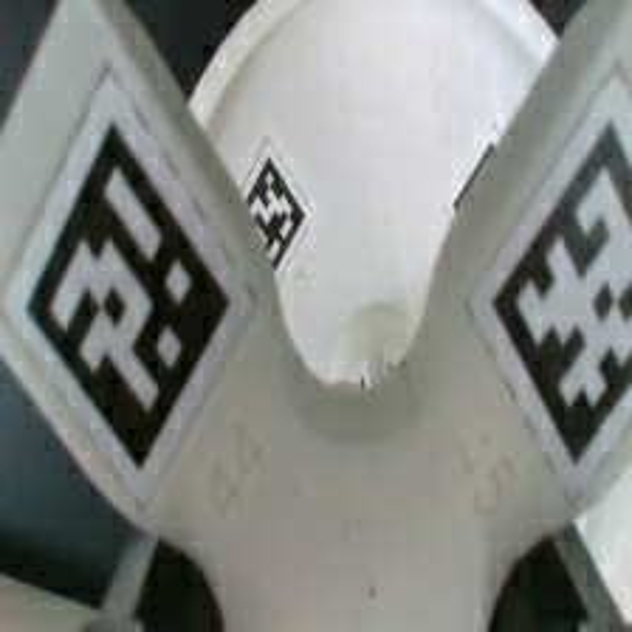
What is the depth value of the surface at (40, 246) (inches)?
2.3in.
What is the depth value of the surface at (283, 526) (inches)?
2.8in.
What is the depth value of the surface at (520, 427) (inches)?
2.6in.
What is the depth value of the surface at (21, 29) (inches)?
6.8in.
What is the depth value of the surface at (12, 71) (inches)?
6.9in.
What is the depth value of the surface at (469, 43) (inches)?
6.7in.
